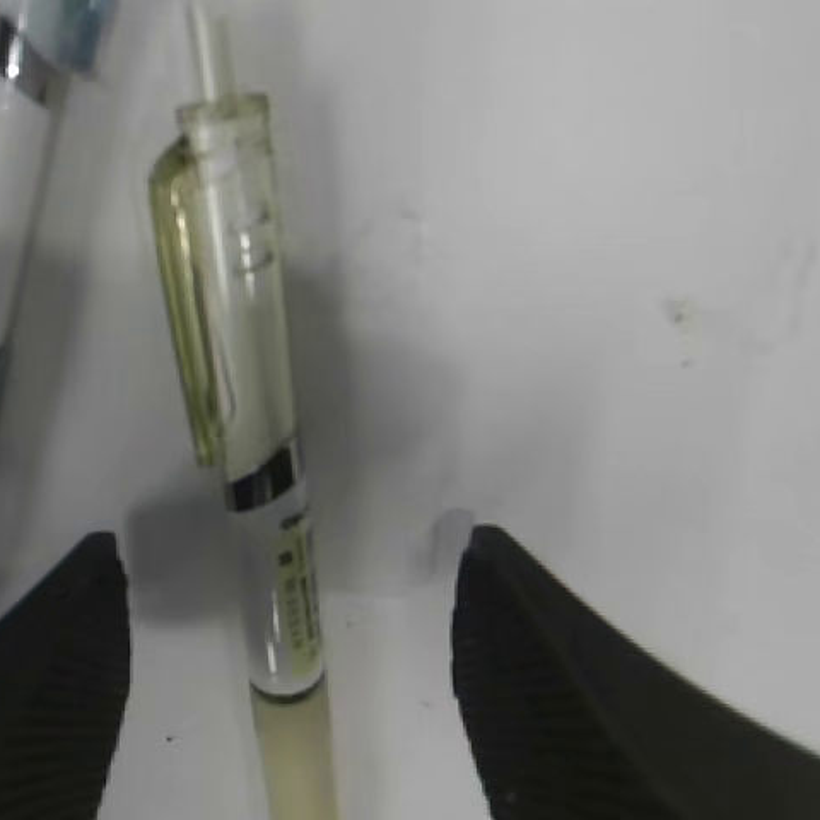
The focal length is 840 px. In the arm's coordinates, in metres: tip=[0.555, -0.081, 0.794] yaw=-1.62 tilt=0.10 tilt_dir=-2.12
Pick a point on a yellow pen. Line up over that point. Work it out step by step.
Yellow pen: at (258, 515)
Spot straight below the gripper: (287, 553)
Gap right in the picture ≈ -0.005 m
Gap up in the picture ≈ 0.013 m
Picture right, in the arm's axes = (cos(yaw), sin(yaw)) = (cos(-1.62), sin(-1.62)) = (-0.049, -0.999)
Picture up, in the arm's axes = (-sin(yaw), cos(yaw)) = (0.999, -0.049)
Move = gap right * picture right + gap up * picture up = -0.005 * (-0.049, -0.999) + 0.013 * (0.999, -0.049) = (0.013, 0.004) m
Target = tip + move = (0.555, -0.081) + (0.013, 0.004) = (0.568, -0.077) m
Length of the move = sqrt(0.013^2 + 0.004^2) = 0.014 m
Lined up to begin with (within 0.02 m)? 0.014 < 0.02, so yes
